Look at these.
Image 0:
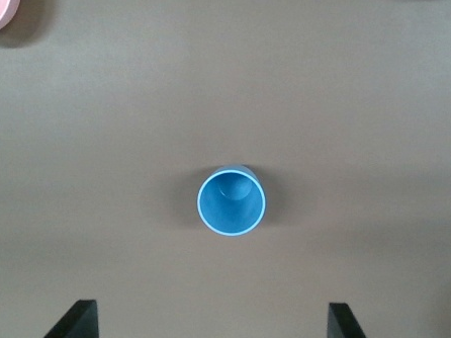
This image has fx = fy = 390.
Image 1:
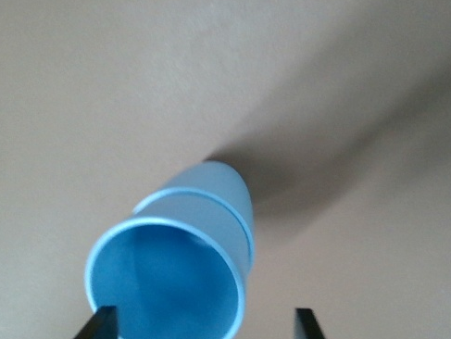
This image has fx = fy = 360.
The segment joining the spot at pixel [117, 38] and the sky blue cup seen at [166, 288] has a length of 8 inches.
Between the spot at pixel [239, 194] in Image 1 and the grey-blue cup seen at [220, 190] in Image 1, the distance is 1 inch.
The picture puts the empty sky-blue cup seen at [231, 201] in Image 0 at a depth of 22 inches.
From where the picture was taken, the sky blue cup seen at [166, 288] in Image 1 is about 8 inches away.
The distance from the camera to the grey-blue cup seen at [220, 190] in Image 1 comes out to 8 inches.
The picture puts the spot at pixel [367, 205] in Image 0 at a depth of 22 inches.
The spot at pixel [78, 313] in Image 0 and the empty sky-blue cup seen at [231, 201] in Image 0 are 16 inches apart.
